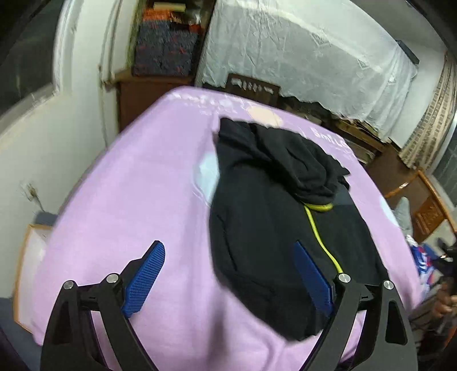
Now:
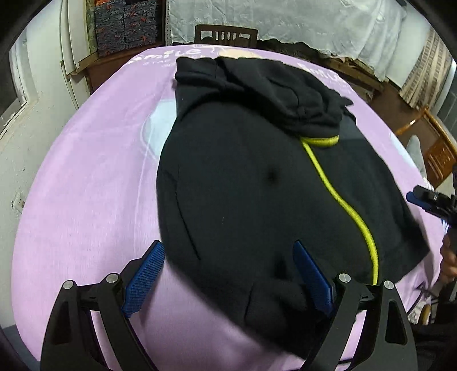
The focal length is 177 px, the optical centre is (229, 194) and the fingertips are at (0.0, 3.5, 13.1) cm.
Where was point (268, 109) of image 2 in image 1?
[285, 178]
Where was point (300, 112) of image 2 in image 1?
[307, 185]
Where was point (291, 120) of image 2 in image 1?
[300, 190]
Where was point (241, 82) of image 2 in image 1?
[268, 152]
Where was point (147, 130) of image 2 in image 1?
[198, 178]
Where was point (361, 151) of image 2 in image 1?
[349, 216]
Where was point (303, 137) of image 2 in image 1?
[306, 204]
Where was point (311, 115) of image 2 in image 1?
[315, 187]
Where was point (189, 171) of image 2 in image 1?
[235, 220]
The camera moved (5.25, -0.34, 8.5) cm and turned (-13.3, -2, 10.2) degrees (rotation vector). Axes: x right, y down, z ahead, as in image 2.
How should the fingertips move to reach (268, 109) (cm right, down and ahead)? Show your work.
Same point in image 1: (285, 178)
Lens distortion: significant, but it mostly cancels in the depth
With the camera's turn undone = (285, 178) rotated by (13.3, 2, -10.2) degrees = (287, 123)
Parallax in x = 287 - 268 = 19 px
Pixels from centre = 287 - 229 = 58 px
Depth = (focal length * move right - pixels from centre * move ahead) / parallax = (177 * 5.25 - 58 * 8.5) / 19 = (929.25 - 493) / 19 = 436.25 / 19 = 23.0 cm
Right of the camera ~ 5.5 cm
Down from the camera ~ -12.3 cm
From the fingertips = (right, down, depth) - fingertips = (5.5, -12.3, 23.0) - (0.0, 3.5, 13.1) = (5.5, -15.8, 9.9) cm
Is that point where the fingertips would close? no
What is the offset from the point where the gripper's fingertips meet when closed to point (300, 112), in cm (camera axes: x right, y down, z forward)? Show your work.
Same point in image 1: (307, 185)
Lens distortion: too large to triangulate
Depth ~ 20.9 cm
Right of the camera ~ 9.6 cm
Down from the camera ~ -11.1 cm
From the fingertips = (right, down, depth) - fingertips = (9.6, -11.1, 20.9) - (0.0, 3.5, 13.1) = (9.6, -14.6, 7.8) cm
Is that point where the fingertips would close? no
